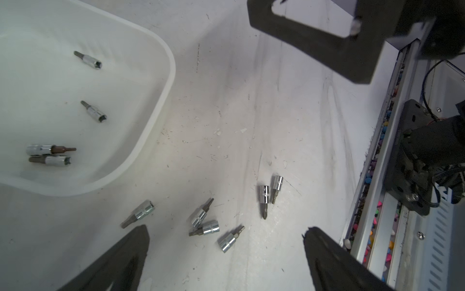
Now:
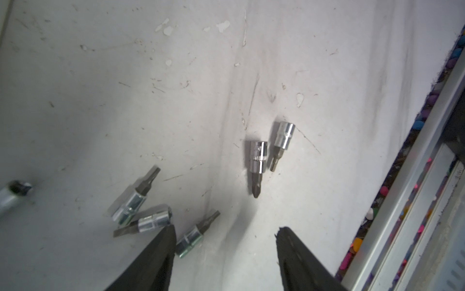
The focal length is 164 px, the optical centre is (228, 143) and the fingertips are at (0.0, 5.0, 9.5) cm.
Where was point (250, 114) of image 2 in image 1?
[259, 171]
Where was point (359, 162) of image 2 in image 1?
[328, 202]
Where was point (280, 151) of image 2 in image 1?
[276, 191]
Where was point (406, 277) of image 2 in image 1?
out of view
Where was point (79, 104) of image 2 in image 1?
[179, 165]
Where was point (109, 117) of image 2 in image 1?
[191, 172]
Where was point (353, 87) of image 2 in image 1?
[315, 157]
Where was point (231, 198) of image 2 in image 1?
[251, 219]
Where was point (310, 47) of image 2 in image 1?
[287, 138]
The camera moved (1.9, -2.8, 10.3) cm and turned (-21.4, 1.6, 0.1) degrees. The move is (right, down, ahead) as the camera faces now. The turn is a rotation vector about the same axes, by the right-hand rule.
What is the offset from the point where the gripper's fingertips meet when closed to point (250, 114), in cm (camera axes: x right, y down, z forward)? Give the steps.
Match in image 1: (259, 171)
Lens distortion: small
With the camera's turn undone = (259, 171) rotated by (21.4, -1.6, -0.1) degrees = (254, 109)
Shift in y = 109 - 114 = -5 px, too small to triangulate
Estimated depth: about 11.8 cm
Right of the camera = (x - centre x) * depth / focal length = (250 - 228) * 11.8 / 164 = 1.6 cm
Down from the camera = (y - centre y) * depth / focal length = (114 - 143) * 11.8 / 164 = -2.1 cm
From the fingertips = (right, down, depth) - fingertips = (1.6, -2.1, 11.8) - (0.0, 5.0, 9.5) = (1.6, -7.1, 2.3) cm
Between the fingers? no
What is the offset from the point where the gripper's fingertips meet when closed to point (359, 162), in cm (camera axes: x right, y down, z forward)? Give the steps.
Match in image 1: (328, 202)
Lens distortion: small
With the camera's turn undone = (328, 202) rotated by (21.4, -1.6, -0.1) degrees = (316, 138)
Shift in x = 316 - 359 = -43 px
Pixels from centre = 316 - 228 = 88 px
Depth = (focal length * move right - pixels from centre * move ahead) / shift = (164 * 1.9 - 88 * 10.3) / (-43) = (311.6 - 906.4) / (-43) = -594.8 / (-43) = 13.8 cm
Right of the camera = (x - centre x) * depth / focal length = (359 - 228) * 13.8 / 164 = 11.0 cm
Down from the camera = (y - centre y) * depth / focal length = (162 - 143) * 13.8 / 164 = 1.6 cm
From the fingertips = (right, down, depth) - fingertips = (11.0, 1.6, 13.8) - (0.0, 5.0, 9.5) = (11.0, -3.4, 4.3) cm
Between the fingers? no
